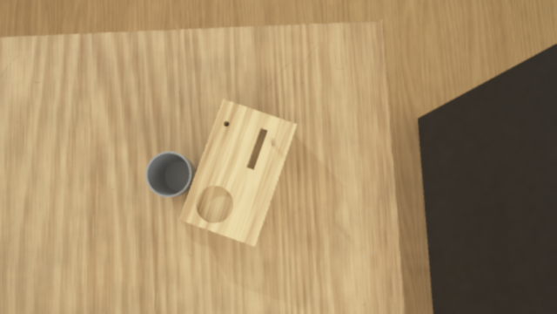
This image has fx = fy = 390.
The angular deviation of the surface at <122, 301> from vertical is 90°.
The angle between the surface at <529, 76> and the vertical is 0°.
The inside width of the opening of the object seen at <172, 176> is 5 centimeters.
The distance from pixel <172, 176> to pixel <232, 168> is 10 centimeters.
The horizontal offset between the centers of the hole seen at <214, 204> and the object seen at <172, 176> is 6 centimeters.
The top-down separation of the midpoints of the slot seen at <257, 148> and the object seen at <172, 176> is 10 centimeters.
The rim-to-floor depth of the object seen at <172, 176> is 5 centimeters.
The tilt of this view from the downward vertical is 5°.
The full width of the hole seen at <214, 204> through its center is 4 centimeters.
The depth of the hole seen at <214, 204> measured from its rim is 1 centimeter.
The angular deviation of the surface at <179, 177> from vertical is 90°.
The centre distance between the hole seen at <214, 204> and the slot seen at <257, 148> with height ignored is 7 centimeters.
